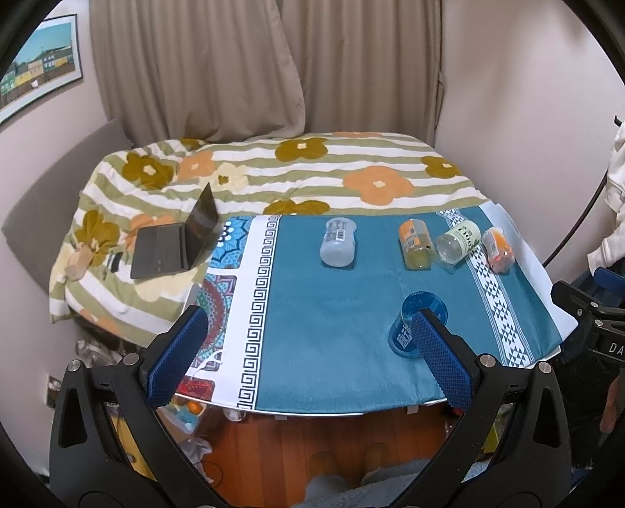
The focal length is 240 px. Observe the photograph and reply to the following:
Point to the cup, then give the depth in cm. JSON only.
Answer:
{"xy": [402, 331], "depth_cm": 28.0}

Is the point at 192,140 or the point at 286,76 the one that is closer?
the point at 286,76

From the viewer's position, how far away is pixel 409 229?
0.42m

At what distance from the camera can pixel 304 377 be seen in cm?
29.6

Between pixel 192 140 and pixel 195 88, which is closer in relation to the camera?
pixel 195 88

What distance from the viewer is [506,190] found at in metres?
0.83

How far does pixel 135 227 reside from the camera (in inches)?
31.70

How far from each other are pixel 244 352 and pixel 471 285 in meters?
0.42

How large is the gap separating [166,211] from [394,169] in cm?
102.7

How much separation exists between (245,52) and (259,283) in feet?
4.15

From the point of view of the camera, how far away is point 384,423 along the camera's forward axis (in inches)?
29.55

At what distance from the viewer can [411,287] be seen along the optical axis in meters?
0.39

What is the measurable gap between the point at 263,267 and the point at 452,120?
1.40 meters

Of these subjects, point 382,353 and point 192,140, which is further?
point 192,140

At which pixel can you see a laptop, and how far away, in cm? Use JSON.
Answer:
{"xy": [176, 242], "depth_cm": 77.7}

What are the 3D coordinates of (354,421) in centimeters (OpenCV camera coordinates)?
(17.9, 74.8, 77.3)

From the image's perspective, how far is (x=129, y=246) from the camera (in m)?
0.74

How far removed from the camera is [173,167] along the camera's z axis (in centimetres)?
115.1

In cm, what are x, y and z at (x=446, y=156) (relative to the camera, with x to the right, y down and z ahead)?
(86.2, -52.9, 129.9)
